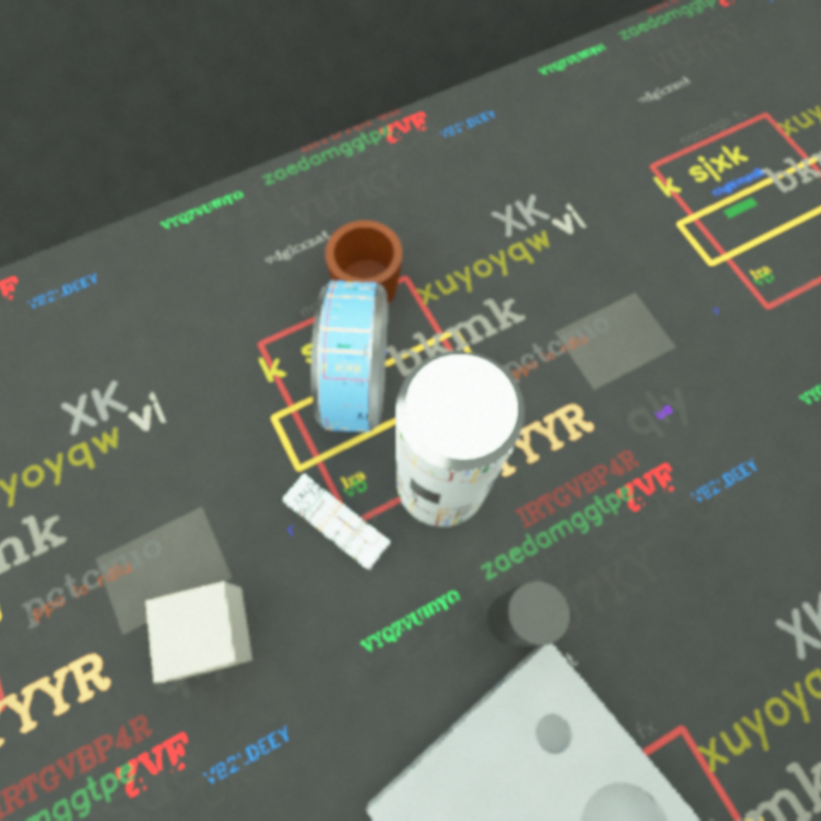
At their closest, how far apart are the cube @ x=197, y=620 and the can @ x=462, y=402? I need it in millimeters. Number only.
104
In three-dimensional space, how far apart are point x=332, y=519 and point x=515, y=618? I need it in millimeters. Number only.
125
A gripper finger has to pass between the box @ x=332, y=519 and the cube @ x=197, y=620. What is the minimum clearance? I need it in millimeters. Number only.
52
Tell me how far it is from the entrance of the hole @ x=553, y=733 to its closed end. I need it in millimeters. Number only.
11
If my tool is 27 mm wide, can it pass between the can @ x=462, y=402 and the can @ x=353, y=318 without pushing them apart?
no
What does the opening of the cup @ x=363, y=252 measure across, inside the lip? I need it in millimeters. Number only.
38
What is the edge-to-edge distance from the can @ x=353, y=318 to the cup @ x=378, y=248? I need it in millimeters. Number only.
7
